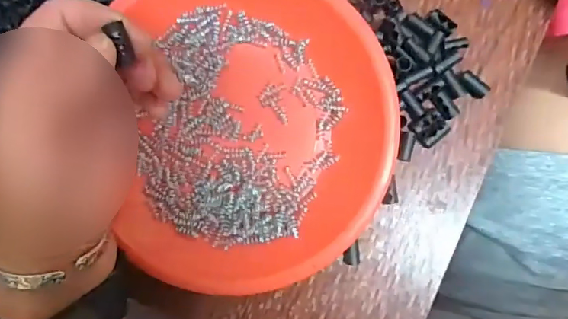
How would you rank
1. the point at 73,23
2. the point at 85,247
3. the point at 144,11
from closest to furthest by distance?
the point at 73,23, the point at 85,247, the point at 144,11

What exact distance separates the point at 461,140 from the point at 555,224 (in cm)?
8.1

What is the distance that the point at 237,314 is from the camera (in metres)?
0.31

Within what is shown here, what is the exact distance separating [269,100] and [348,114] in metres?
0.05

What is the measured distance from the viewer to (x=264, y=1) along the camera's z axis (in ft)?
0.97

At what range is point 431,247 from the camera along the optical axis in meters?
0.31

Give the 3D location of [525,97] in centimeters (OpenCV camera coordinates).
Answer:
(15.1, -3.9, 31.8)

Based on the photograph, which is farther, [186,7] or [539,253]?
[539,253]

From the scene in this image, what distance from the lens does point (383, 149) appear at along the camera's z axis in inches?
11.33

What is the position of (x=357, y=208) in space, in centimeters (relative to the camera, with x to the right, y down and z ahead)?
(4.2, 2.9, 29.0)

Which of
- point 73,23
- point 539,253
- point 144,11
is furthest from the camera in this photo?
point 539,253

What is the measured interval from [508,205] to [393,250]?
0.09 m

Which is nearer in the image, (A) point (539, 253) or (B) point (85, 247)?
(B) point (85, 247)

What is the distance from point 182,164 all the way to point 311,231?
0.09 metres

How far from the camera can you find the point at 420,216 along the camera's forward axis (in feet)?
1.02

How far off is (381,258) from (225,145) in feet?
0.40

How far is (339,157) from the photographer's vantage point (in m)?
0.30

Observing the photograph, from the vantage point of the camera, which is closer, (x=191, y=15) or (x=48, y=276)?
(x=48, y=276)

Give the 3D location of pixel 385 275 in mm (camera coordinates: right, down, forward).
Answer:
(62, 73, 308)

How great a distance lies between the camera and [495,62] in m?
0.31

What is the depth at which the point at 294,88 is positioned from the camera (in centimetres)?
30.5

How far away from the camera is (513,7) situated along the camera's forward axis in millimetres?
311
